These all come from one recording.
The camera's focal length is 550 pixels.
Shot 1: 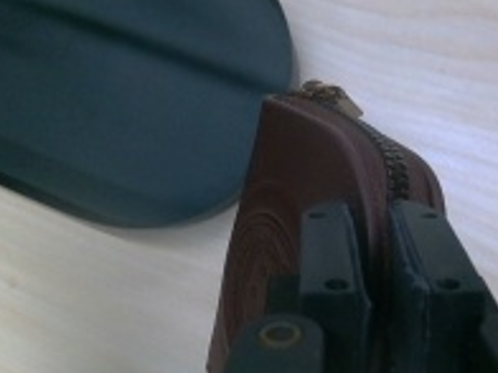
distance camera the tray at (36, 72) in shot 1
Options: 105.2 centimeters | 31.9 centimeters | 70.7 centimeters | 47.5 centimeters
31.9 centimeters
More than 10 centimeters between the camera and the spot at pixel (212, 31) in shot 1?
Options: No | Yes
Yes
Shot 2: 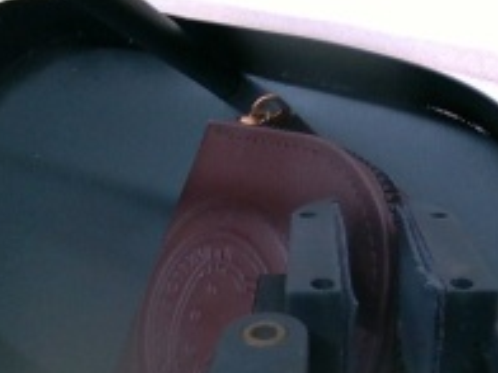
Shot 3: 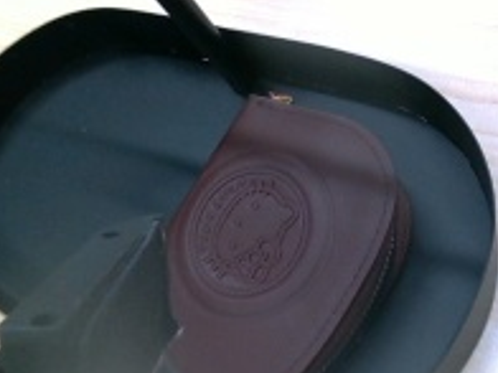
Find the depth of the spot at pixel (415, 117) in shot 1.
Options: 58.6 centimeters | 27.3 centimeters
27.3 centimeters
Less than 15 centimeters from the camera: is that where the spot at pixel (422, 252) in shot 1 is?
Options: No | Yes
Yes
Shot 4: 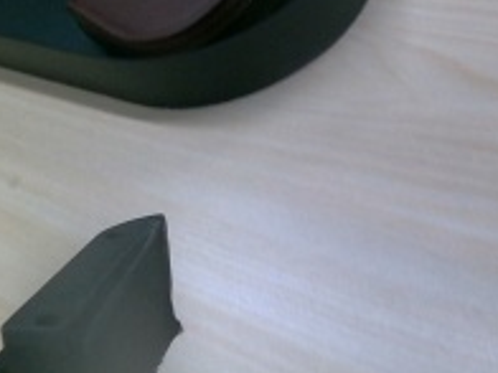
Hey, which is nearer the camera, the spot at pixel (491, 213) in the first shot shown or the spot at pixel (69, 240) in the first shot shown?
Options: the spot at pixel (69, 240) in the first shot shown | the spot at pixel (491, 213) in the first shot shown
the spot at pixel (491, 213) in the first shot shown
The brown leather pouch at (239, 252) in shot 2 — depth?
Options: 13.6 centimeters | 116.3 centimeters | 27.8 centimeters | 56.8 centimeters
13.6 centimeters
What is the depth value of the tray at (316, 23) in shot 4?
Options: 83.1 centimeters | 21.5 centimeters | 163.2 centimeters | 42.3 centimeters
21.5 centimeters
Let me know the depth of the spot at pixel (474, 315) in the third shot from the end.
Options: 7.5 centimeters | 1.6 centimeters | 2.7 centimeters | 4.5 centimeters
7.5 centimeters
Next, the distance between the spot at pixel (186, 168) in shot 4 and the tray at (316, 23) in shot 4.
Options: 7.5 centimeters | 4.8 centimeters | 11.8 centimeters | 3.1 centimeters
7.5 centimeters
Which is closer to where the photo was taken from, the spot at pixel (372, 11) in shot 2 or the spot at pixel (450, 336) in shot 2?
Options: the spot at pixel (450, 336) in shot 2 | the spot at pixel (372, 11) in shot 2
the spot at pixel (450, 336) in shot 2
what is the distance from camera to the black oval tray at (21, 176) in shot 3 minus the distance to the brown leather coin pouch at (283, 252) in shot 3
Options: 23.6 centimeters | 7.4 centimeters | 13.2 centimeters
13.2 centimeters
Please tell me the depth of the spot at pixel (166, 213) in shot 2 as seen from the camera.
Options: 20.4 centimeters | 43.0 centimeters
20.4 centimeters
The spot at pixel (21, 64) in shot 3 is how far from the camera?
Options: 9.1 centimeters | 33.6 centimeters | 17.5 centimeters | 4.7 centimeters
33.6 centimeters
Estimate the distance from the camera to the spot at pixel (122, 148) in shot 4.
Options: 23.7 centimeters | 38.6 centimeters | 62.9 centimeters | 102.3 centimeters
23.7 centimeters
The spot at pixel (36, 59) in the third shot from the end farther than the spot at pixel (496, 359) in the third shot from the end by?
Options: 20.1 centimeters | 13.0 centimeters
20.1 centimeters
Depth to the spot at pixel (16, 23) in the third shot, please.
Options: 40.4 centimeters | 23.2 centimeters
40.4 centimeters
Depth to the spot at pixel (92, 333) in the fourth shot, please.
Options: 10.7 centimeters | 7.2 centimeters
7.2 centimeters
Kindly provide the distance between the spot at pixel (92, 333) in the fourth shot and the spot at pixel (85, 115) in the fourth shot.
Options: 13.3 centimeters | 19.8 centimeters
19.8 centimeters
